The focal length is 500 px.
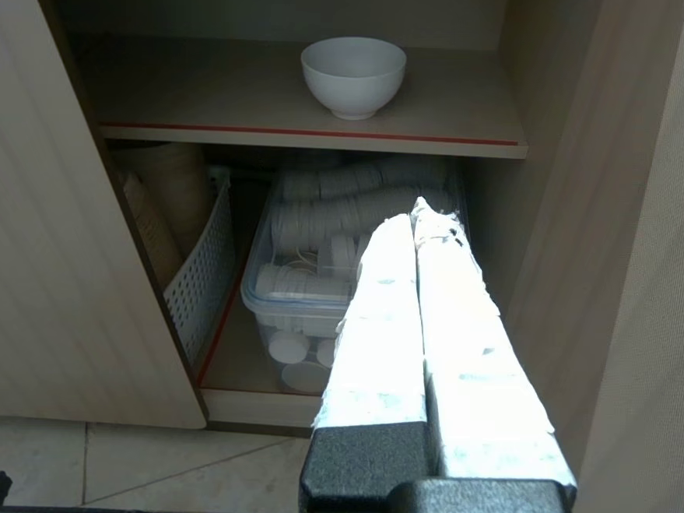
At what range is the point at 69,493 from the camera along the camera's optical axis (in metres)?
0.774

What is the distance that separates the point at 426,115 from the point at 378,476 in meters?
0.543

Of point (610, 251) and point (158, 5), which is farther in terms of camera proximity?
point (158, 5)

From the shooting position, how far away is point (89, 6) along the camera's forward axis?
74.7 cm

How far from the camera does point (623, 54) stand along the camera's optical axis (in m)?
0.308

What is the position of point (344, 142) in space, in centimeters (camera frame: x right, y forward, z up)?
(0.3, 54.2, 12.4)

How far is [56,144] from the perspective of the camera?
0.433 meters

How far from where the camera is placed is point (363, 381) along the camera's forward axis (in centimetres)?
8.2

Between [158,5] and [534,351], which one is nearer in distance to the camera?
[534,351]

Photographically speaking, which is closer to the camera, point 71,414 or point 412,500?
point 412,500

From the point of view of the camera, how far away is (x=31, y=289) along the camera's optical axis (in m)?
0.572

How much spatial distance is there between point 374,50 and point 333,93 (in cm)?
10.5

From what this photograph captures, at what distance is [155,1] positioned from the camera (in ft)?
2.402

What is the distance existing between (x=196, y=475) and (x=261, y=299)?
33.9 cm

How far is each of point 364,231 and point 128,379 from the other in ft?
1.244

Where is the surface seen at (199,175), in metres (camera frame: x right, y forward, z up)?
(-0.229, 0.825, 0.131)

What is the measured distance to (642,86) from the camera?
289 millimetres
